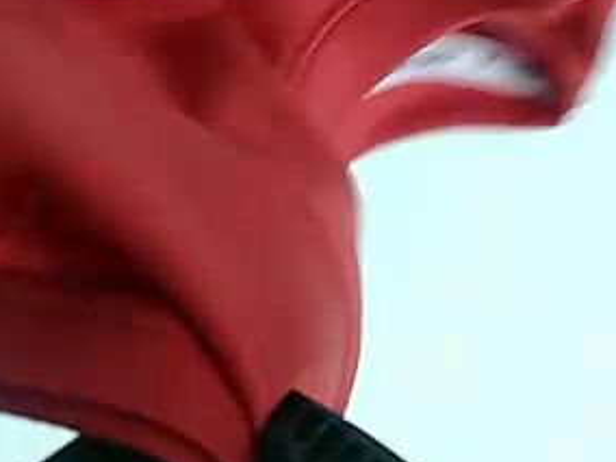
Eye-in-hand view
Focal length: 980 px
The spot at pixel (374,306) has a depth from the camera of 12.0 inches.
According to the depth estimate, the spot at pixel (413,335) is 12.3 inches from the camera.
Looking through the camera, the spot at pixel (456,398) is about 12.6 inches away.
